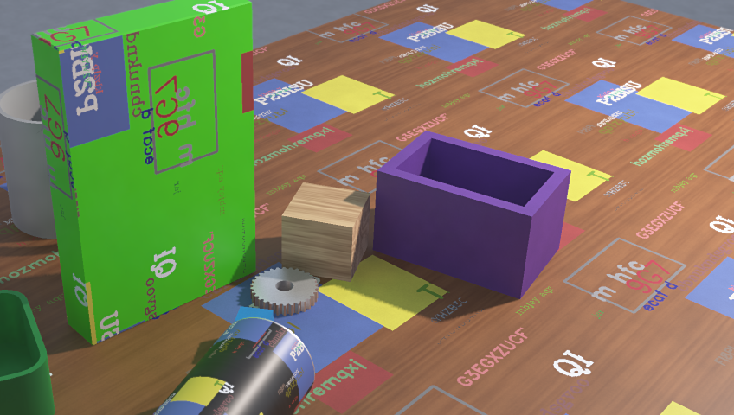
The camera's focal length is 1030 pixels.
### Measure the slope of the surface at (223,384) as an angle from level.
roughly 8°

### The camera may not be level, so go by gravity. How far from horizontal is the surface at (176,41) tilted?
roughly 90°

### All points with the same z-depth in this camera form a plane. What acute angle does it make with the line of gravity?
roughly 30°

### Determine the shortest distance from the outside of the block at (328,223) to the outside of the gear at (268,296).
roughly 0.006 m

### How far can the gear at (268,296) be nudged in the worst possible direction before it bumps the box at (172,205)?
roughly 0.011 m

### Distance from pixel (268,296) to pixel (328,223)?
roughly 0.057 m

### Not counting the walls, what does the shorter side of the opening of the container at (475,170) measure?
roughly 0.052 m

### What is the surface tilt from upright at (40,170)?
roughly 0°

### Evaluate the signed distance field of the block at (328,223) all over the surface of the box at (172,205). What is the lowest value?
roughly 0.016 m

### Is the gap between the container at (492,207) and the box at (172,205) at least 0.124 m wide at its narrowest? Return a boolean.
false

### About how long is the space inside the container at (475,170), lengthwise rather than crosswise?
roughly 0.087 m

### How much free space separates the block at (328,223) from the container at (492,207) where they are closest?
roughly 0.004 m

